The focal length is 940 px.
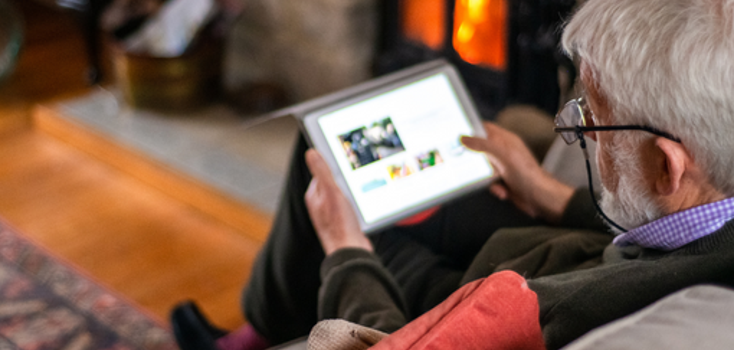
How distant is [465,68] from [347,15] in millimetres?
396

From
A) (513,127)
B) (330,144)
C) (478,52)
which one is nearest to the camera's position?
(330,144)

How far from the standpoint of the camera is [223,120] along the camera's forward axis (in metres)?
2.78

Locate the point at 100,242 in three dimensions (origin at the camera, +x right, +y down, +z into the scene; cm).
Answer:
(-66, 17, 229)

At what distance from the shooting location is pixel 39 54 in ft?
10.8

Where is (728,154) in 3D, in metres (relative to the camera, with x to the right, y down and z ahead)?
(0.37, -0.02, 0.98)

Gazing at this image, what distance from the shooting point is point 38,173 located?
8.50 ft

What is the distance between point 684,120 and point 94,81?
236cm

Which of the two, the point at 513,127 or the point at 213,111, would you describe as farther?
the point at 213,111

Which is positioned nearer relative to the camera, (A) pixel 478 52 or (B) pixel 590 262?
(B) pixel 590 262

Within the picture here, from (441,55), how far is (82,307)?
1128 millimetres

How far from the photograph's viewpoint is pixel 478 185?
151 centimetres

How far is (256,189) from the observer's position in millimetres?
2413

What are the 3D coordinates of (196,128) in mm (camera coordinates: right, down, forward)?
(-499, -135, 2731)

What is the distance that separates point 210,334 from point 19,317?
52 cm

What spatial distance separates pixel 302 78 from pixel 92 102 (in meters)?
0.66

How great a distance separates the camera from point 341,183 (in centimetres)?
143

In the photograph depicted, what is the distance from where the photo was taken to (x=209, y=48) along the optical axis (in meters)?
2.73

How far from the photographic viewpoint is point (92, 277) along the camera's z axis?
2146 millimetres

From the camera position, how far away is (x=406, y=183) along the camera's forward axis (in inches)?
57.7

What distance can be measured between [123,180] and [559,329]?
1.83 m

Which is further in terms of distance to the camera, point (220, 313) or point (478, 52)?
point (478, 52)

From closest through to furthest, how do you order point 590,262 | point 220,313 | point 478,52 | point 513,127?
1. point 590,262
2. point 513,127
3. point 220,313
4. point 478,52
